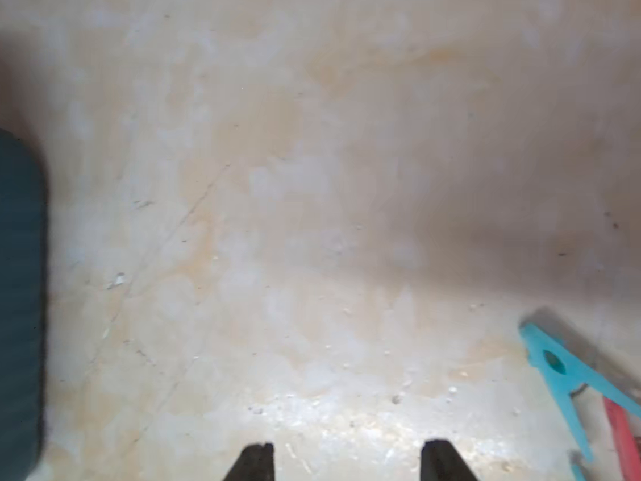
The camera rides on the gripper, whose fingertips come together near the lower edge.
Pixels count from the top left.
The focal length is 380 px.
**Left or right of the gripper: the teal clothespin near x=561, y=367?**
right

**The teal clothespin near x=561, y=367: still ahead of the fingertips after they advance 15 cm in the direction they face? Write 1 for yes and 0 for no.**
0

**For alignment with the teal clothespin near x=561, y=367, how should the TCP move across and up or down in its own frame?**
8.7 cm right, 2.2 cm down

